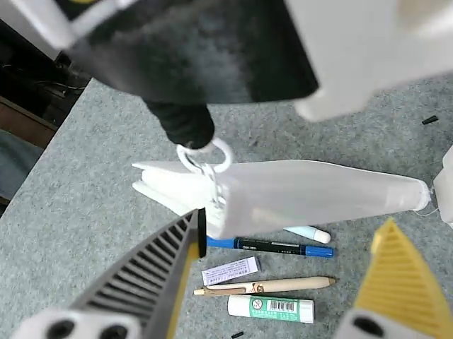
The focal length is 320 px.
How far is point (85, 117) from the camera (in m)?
0.508
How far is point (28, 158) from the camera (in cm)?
92.4
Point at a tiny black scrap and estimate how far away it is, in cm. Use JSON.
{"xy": [432, 119], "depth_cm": 32.1}
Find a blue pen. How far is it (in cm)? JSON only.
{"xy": [302, 251], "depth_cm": 31.7}
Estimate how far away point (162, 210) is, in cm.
39.8
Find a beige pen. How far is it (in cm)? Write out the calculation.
Location: (280, 285)
Edges: (194, 292), (335, 281)
Span in the image = sqrt((335 - 194)^2 + (292 - 281)^2) = 141 px
True span ≈ 14.3 cm
Distance from the camera = focal length * true span / span in the image = 320 * 14.3 / 141 = 32.5 cm
